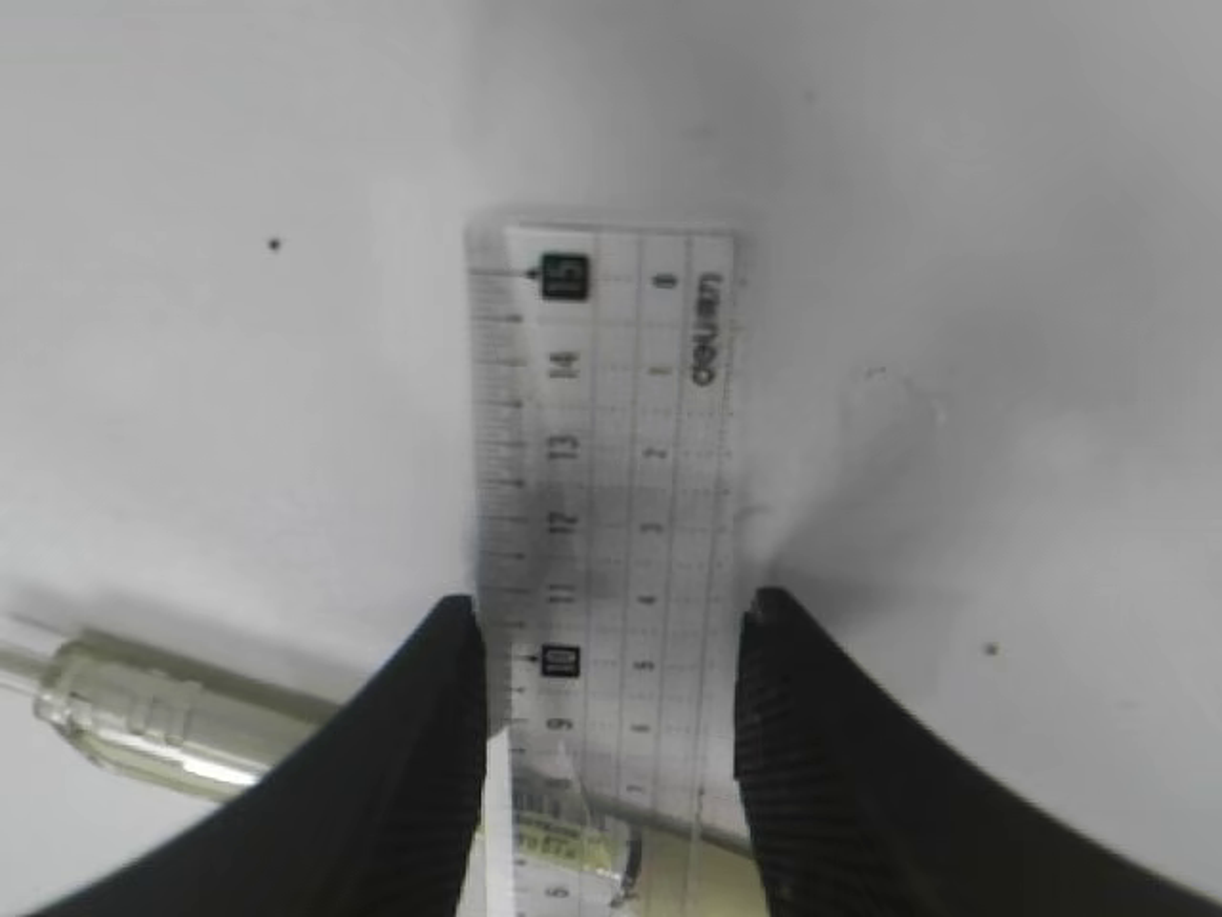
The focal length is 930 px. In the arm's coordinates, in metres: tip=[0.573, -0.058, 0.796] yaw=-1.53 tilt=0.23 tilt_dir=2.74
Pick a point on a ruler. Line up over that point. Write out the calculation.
Ruler: at (600, 323)
Spot straight below the gripper: (606, 616)
Error right in the image: about -0.001 m
Error up in the image: about 0.041 m
Image right, in the arm's axes = (cos(yaw), sin(yaw)) = (cos(-1.53), sin(-1.53)) = (0.041, -0.999)
Image up, in the arm's axes = (-sin(yaw), cos(yaw)) = (0.999, 0.041)
Move = error right * image right + error up * image up = -0.001 * (0.041, -0.999) + 0.041 * (0.999, 0.041) = (0.041, 0.003) m
Goal = tip + move = (0.573, -0.058) + (0.041, 0.003) = (0.614, -0.055) m
Length of the move = sqrt(0.041^2 + 0.003^2) = 0.041 m
Lined up before moving (within 0.02 m)? 0.041 >= 0.02, so no
